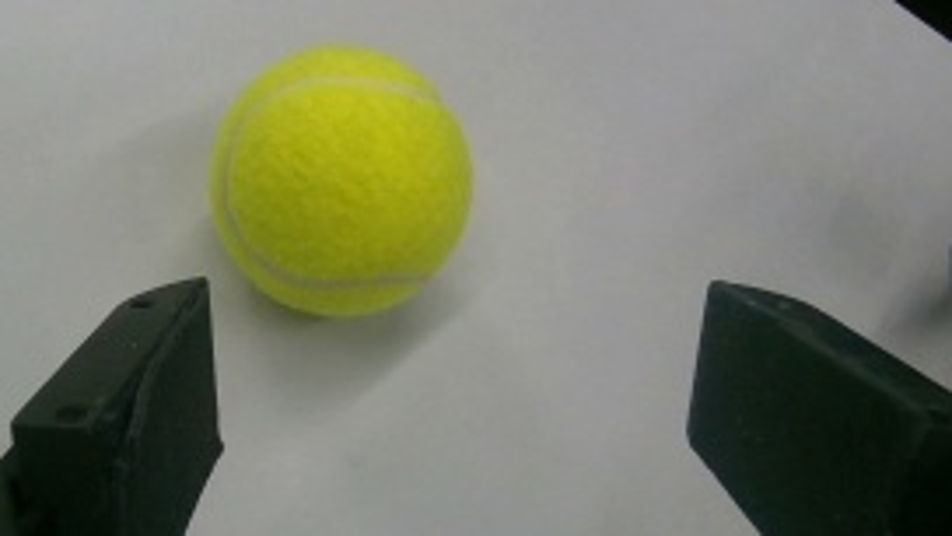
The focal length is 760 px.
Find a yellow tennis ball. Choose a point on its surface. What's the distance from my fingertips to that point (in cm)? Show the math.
Where the fingertips would meet: at (446, 336), depth: about 11.2 cm
Yellow tennis ball: at (337, 190), depth: about 16.4 cm
Ahead = object depth - fingertip depth = 16.4 - 11.2 = 5.2 cm
Right of the fingertips: about -1.9 cm
Down from the fingertips: about -3.0 cm
Total distance = sqrt(ahead^2 + right^2 + down^2) = sqrt(5.2^2 + (-1.9)^2 + (-3.0)^2) = 6.3 cm
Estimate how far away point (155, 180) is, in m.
0.222
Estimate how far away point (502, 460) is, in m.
0.209
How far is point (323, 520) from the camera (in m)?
0.188
